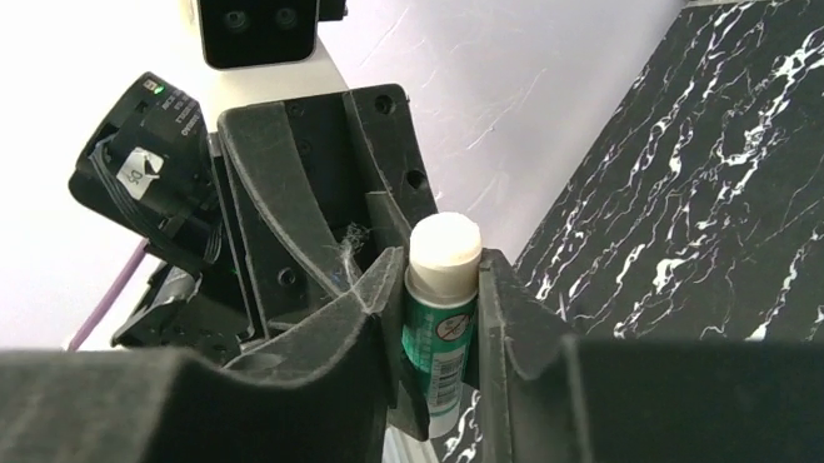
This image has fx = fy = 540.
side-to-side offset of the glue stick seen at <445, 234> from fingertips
0.2 centimetres to the right

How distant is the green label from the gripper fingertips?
2.7 centimetres

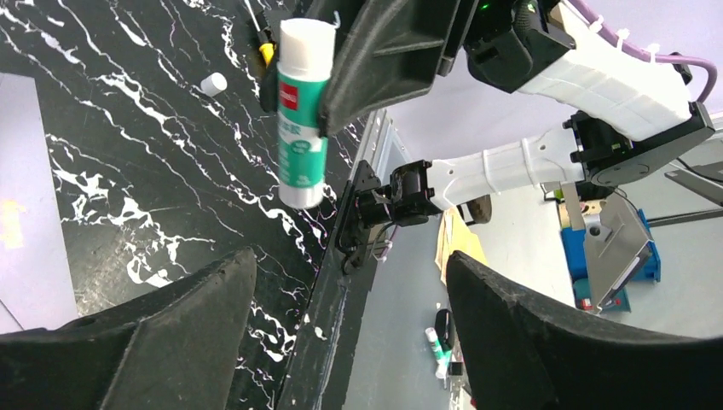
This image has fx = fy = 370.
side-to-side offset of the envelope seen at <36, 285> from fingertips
21.9 centimetres to the left

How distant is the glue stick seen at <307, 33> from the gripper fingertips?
8.1 centimetres

